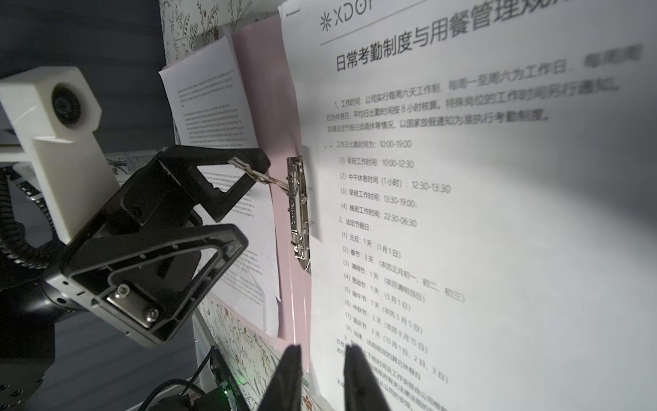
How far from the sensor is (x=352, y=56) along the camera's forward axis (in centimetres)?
16.9

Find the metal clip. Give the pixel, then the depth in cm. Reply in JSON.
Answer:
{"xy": [298, 212], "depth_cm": 23.6}

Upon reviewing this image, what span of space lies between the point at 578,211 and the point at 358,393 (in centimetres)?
9.4

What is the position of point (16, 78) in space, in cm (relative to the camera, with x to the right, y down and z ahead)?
(-14.4, -5.5, 12.9)

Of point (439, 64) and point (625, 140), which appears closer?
point (625, 140)

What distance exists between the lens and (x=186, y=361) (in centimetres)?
81.5

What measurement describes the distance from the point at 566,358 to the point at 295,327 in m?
0.227

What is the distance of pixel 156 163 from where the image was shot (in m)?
0.206

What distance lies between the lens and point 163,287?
16.5cm

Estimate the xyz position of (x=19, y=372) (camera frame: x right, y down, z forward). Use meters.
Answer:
(-0.220, 0.111, 0.204)

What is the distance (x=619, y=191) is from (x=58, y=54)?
0.717 m

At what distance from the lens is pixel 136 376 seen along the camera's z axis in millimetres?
735

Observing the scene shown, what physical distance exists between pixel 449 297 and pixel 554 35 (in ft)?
0.361

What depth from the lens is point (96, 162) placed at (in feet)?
0.590

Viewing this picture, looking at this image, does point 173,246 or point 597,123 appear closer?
point 597,123

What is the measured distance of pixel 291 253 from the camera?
27.3 cm

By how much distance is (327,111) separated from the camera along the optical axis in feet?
0.634

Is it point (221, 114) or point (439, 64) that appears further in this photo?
point (221, 114)
